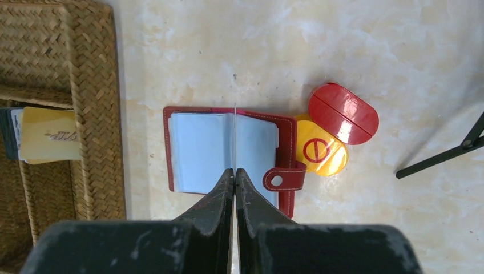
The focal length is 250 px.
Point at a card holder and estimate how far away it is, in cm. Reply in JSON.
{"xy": [283, 180], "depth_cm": 20.4}
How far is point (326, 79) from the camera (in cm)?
24.0
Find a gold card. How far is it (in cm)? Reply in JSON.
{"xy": [49, 131], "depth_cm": 25.4}
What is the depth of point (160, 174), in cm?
31.0
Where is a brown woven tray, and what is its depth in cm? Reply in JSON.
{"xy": [59, 64], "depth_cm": 29.5}
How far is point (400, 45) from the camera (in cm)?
21.9
